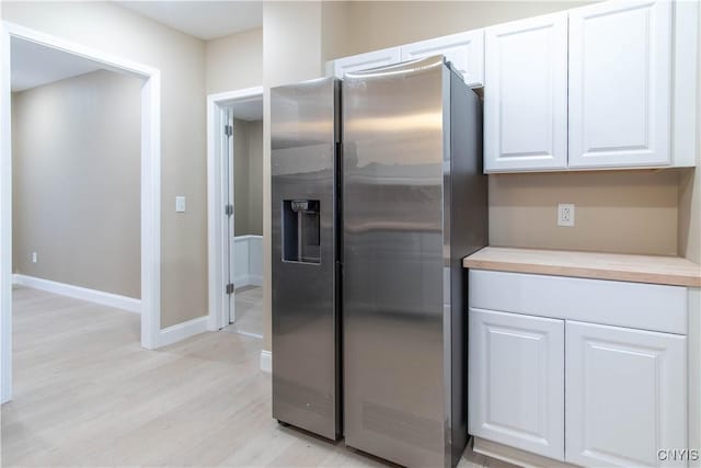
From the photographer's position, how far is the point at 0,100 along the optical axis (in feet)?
7.30

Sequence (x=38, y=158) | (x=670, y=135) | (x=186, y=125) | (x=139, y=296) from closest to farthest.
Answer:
(x=670, y=135), (x=186, y=125), (x=139, y=296), (x=38, y=158)

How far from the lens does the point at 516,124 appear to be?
1.89 metres

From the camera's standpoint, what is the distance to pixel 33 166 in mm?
5133

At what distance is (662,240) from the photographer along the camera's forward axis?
1.84 metres

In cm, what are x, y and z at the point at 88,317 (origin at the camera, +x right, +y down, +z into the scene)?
(-270, 86, 395)

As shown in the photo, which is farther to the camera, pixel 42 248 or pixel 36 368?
pixel 42 248

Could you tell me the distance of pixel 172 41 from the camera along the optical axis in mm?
3227

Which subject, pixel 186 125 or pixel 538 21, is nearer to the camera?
pixel 538 21

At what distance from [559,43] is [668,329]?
4.25 feet

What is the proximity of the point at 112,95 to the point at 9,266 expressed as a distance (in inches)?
101

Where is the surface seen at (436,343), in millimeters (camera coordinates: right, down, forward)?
(351, 448, 1567)

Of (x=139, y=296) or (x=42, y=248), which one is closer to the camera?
(x=139, y=296)

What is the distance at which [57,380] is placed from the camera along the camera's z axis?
254cm

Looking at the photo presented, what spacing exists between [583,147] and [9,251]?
3.18 m

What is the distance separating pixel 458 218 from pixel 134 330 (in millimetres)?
3272

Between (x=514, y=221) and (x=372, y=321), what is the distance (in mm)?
1062

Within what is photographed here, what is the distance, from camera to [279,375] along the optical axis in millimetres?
2021

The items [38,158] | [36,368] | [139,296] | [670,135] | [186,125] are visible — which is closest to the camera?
[670,135]

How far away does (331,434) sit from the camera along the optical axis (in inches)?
73.1

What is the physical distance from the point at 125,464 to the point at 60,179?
4.38 m

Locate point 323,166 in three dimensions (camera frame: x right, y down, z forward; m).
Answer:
(-0.13, -0.33, 1.84)

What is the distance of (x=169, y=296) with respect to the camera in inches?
129
